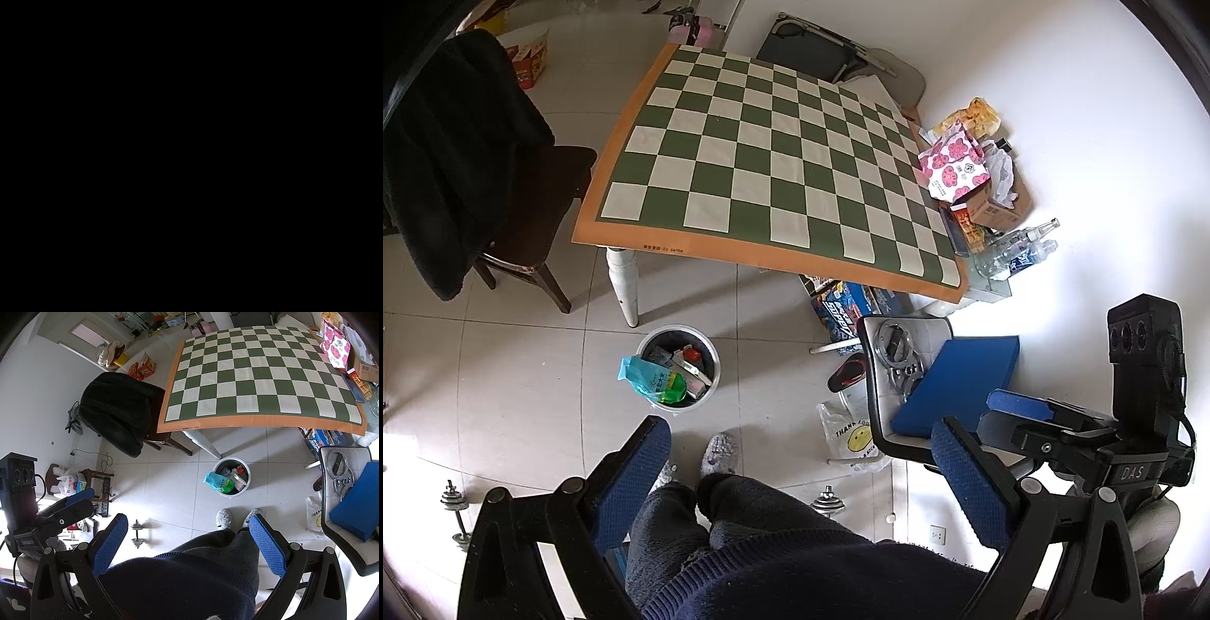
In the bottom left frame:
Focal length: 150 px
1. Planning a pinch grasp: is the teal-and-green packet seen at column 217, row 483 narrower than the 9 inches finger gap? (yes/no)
Yes.
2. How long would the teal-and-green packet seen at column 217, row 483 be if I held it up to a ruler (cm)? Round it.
~18 centimeters.
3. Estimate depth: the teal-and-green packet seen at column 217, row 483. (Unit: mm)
~862 millimeters.
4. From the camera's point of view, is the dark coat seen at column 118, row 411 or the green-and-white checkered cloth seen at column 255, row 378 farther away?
The dark coat.
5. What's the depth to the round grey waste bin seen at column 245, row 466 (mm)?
~823 millimeters.
